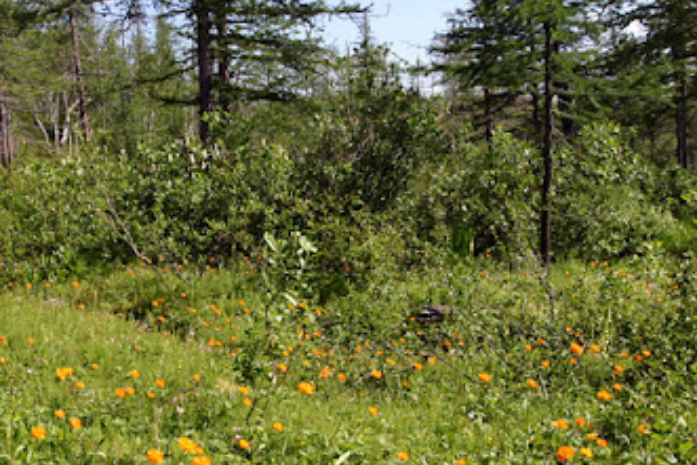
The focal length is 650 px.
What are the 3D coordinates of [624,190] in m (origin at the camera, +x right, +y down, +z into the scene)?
(4.29, -0.65, 10.86)

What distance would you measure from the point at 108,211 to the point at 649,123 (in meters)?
17.8

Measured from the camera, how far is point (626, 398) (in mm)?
4864

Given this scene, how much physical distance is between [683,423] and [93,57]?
41.8 metres

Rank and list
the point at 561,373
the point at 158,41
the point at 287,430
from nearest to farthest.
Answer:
the point at 287,430 < the point at 561,373 < the point at 158,41

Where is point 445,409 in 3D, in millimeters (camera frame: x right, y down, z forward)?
(635, 1195, 4471)

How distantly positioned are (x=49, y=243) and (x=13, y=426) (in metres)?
5.52

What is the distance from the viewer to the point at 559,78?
8.01m

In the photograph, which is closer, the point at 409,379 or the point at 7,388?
the point at 7,388

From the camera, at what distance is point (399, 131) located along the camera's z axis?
10080 millimetres

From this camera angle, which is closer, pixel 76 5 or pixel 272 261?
pixel 272 261

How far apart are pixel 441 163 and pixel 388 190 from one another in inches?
39.7

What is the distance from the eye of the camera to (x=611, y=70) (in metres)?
19.2

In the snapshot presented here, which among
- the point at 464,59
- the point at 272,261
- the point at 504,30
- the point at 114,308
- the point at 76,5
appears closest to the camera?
the point at 272,261

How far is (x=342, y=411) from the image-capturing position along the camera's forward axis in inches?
161

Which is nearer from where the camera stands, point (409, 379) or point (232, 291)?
point (409, 379)

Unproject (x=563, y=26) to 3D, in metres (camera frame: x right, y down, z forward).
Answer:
(2.46, -2.40, 8.01)

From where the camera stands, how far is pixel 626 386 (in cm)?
479

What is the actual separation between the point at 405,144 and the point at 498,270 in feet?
8.36

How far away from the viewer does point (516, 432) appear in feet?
12.7

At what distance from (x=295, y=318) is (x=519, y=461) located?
7.35ft

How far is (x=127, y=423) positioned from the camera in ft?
10.6

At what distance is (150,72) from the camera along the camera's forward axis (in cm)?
1392
